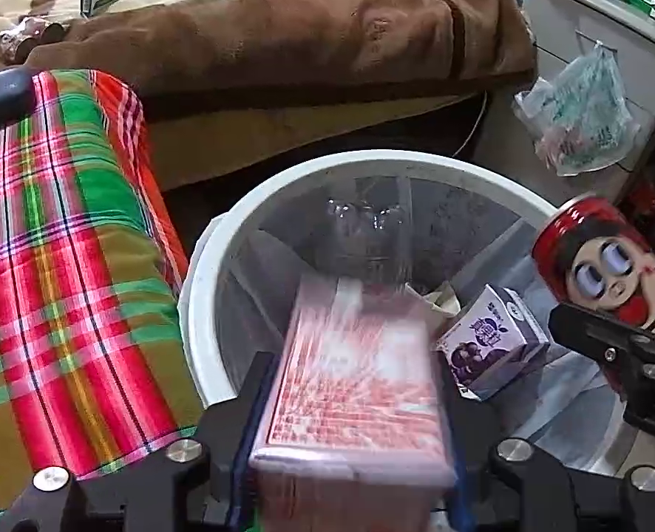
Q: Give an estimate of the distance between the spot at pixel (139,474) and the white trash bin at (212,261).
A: ~0.152 m
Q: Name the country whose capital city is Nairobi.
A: Kenya
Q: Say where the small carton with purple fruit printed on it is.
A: The small carton is inside the round bin.
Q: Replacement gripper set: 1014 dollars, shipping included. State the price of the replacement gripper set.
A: 1014 dollars
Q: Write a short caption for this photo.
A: A robotic gripper holds a red and white box over a lined waste bin beside a plaid cloth.
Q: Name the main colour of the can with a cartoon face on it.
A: Red
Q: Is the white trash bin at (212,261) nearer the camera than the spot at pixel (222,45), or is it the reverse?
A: the white trash bin at (212,261)
